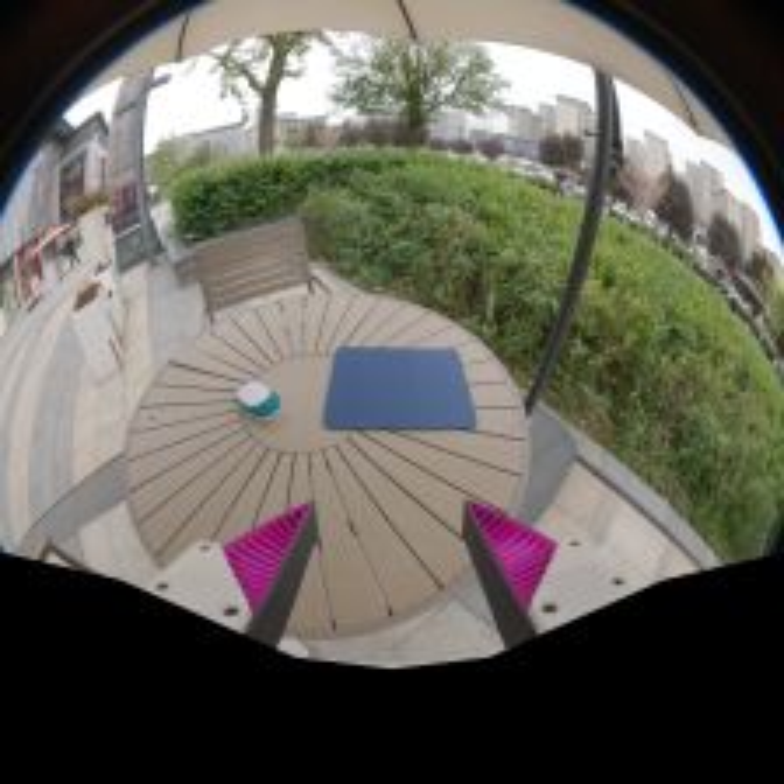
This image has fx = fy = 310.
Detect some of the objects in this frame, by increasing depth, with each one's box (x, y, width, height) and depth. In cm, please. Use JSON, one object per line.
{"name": "teal and white cup", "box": [238, 382, 42, 38], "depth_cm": 47.4}
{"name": "blue rectangular mat", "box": [322, 346, 154, 84], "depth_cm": 55.3}
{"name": "wooden slatted chair", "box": [192, 217, 134, 109], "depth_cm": 105.0}

